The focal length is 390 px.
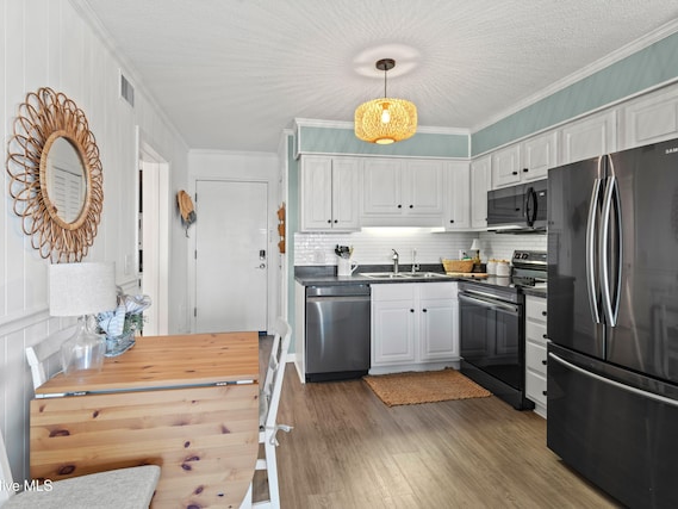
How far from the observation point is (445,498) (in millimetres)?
1974

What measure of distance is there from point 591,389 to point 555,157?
1.82 metres

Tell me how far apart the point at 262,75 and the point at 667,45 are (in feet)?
8.14

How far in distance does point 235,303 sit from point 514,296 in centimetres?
351

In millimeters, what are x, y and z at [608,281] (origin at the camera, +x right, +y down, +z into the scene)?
(1290, 131, 1921)

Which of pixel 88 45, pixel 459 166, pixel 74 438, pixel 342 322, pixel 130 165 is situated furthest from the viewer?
pixel 459 166

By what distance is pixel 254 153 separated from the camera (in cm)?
522

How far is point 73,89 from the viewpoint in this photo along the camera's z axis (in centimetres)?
189

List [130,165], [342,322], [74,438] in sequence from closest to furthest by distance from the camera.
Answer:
[74,438] < [130,165] < [342,322]

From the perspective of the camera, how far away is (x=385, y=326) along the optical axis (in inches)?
145

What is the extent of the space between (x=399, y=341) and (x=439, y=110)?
2.18 meters

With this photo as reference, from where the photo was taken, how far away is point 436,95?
327 cm

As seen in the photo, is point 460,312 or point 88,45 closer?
point 88,45

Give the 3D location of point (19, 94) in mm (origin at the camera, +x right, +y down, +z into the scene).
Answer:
(-1230, -615, 1459)

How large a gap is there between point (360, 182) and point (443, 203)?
951 mm

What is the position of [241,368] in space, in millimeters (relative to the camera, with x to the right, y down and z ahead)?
(-392, 457, 1548)

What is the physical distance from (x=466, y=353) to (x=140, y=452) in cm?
306

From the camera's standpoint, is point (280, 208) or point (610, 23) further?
point (280, 208)

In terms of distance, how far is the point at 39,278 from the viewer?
1602 mm

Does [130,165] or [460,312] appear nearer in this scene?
[130,165]

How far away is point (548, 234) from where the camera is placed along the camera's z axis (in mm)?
2323

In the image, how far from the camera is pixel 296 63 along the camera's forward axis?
8.63ft

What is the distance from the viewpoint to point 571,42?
245 cm
